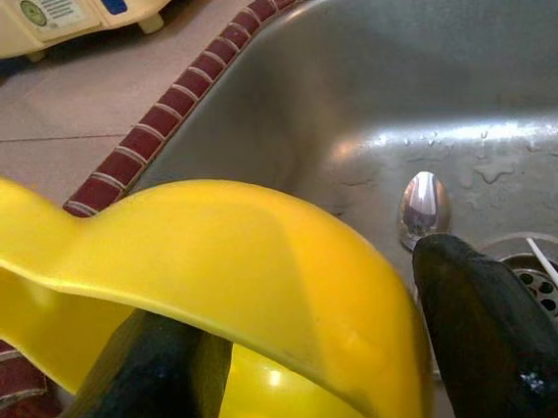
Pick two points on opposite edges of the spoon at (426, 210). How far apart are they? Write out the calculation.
Physical size ~ 3.7 cm
Opposite edges: (399, 210), (449, 210)
Apparent size = 449 - 399 = 50 px
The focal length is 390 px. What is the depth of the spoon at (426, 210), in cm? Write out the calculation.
Depth = focal length * physical size / apparent size = 390 * 3.7 / 50 = 28.9 cm
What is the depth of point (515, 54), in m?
0.276
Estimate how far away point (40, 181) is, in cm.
23.0
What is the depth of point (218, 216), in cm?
7.4
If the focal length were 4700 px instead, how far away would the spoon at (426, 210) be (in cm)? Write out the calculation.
Depth = focal length * physical size / apparent size = 4700 * 3.7 / 50 = 347.8 cm
